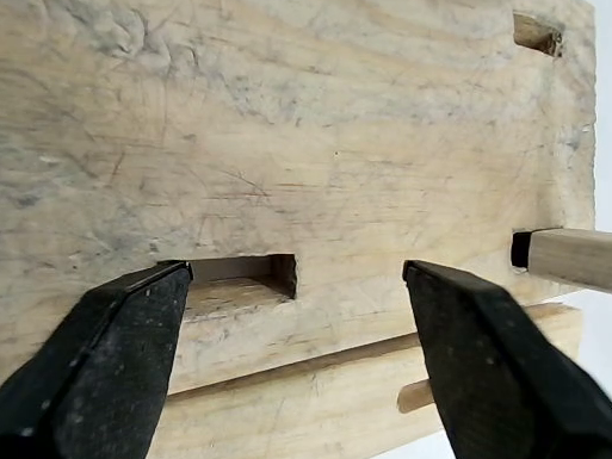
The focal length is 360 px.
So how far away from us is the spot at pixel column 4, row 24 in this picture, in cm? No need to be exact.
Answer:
approximately 8 cm
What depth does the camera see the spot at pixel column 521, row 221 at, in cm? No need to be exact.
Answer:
approximately 15 cm
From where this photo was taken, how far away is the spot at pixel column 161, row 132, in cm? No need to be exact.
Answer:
approximately 9 cm
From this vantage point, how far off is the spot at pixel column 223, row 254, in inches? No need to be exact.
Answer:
approximately 4 in
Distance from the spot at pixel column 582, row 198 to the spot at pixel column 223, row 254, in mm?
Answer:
approximately 170 mm
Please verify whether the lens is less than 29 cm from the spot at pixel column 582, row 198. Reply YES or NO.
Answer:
YES
